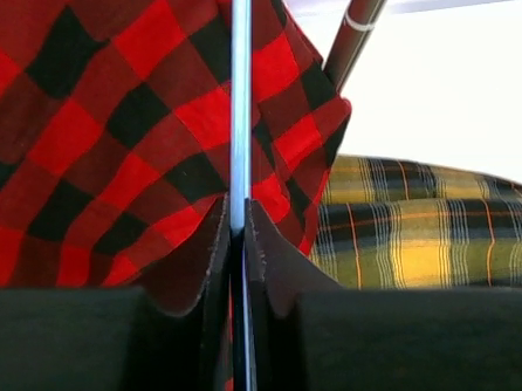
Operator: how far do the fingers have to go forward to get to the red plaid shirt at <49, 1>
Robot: approximately 10.2 centimeters
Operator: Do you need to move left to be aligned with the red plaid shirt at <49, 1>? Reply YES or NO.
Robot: YES
